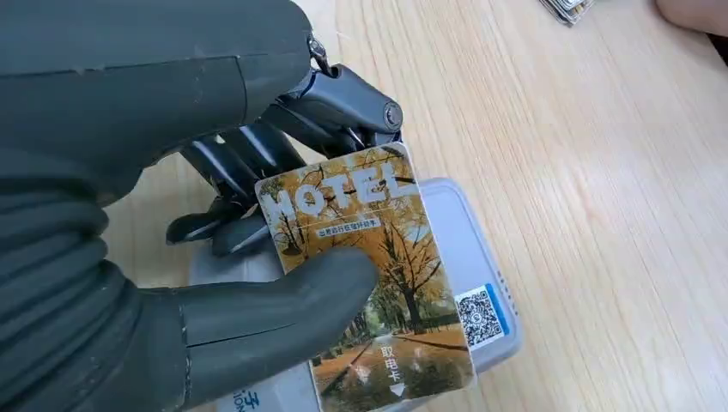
how far away is the point at (549, 19) from the camera in this shot -> The camera is 34.9 centimetres from the point at (549, 19).
